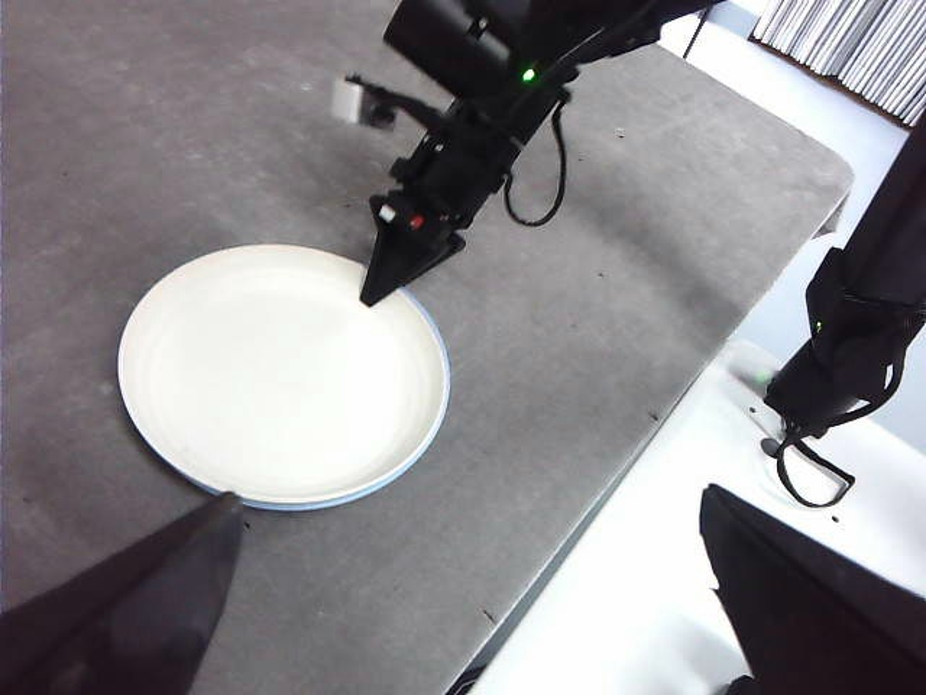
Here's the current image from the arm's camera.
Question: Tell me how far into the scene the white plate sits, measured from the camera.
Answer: about 47.2 cm

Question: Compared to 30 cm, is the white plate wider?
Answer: nope

